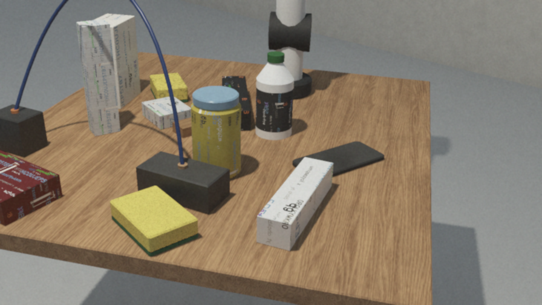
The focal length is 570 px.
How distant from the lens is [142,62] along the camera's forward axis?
1423mm

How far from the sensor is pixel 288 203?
2.499ft

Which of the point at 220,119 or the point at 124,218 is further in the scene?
the point at 220,119

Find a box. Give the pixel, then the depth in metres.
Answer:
(98, 76), 0.987 metres

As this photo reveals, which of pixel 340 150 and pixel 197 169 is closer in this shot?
pixel 197 169

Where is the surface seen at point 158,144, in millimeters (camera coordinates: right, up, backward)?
(-196, 13, -1004)

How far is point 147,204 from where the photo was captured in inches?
30.30

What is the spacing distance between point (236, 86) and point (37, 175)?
0.467m

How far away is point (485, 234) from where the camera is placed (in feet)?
6.235

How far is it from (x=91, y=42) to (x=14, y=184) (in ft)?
0.940

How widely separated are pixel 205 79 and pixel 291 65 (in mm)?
226

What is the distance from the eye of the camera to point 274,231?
73.1 centimetres

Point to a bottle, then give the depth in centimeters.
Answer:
[274,99], 100.0 centimeters

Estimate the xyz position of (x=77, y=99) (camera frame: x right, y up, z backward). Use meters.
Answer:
(-0.400, 0.109, -1.186)

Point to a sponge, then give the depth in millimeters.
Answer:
[153,220], 736 millimeters

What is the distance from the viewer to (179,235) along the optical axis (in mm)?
733

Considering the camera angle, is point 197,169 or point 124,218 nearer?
point 124,218

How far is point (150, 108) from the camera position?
108.1 centimetres

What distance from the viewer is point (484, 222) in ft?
6.451

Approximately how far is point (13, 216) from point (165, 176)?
208 mm
